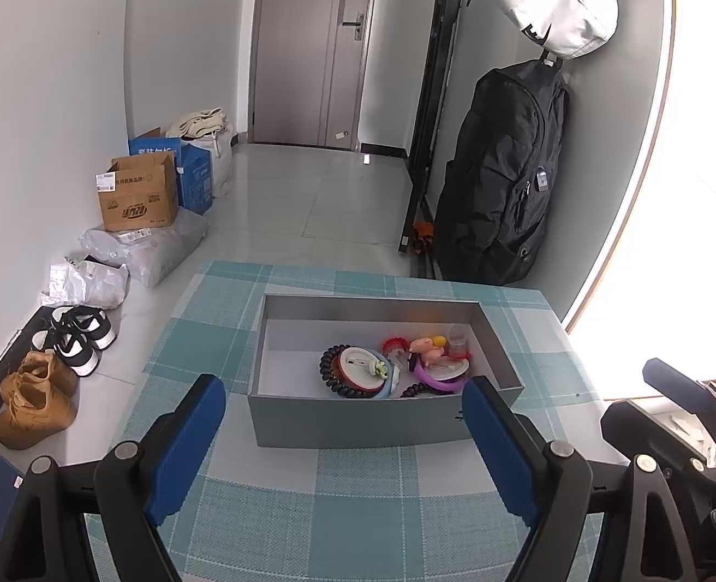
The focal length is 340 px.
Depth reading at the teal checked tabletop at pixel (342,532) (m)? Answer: about 0.171 m
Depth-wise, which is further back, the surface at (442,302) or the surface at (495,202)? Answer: the surface at (495,202)
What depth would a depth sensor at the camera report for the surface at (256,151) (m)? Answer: about 2.196 m
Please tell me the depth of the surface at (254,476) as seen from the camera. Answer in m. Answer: about 0.193 m
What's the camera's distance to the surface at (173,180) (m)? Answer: about 1.015 m
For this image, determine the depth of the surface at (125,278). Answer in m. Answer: about 0.902 m
